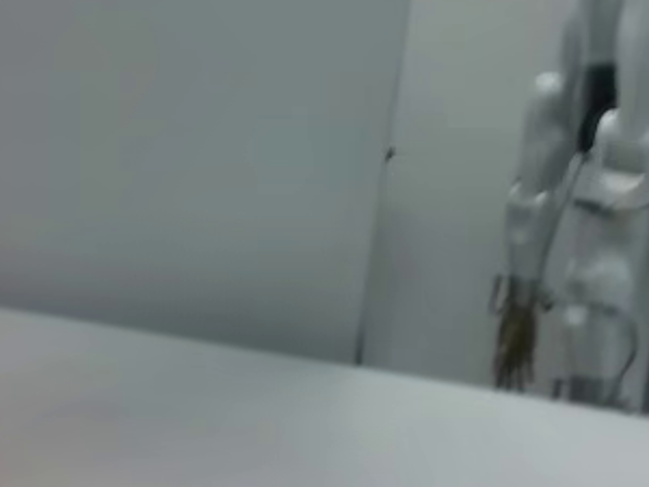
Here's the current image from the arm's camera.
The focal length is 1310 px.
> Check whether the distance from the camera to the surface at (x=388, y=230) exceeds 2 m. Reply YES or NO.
YES.
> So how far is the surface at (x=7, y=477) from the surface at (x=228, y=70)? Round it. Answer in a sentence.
My estimate is 0.3 m.
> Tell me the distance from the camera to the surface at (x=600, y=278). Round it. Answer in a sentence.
The camera is 1.9 m from the surface at (x=600, y=278).
